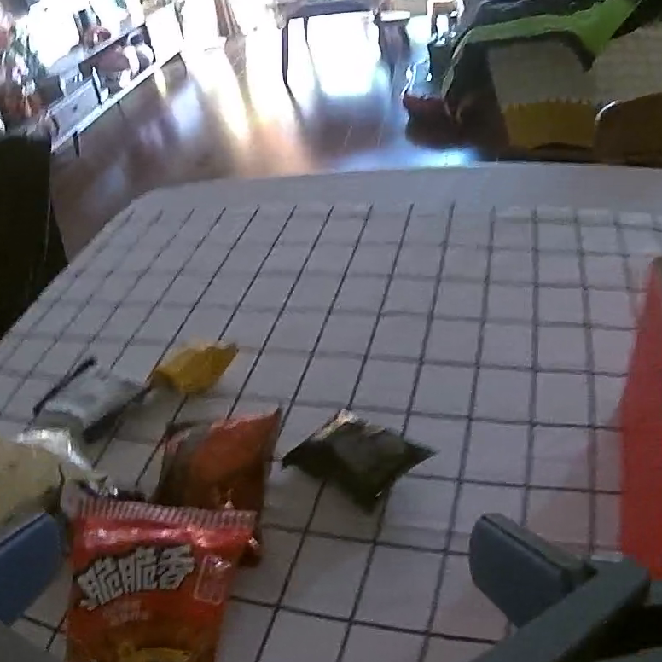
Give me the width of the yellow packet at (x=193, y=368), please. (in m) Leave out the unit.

0.04

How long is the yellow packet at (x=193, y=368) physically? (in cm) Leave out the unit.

5

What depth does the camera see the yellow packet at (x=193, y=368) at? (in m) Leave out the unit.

0.44

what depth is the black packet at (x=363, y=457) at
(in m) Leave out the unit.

0.34

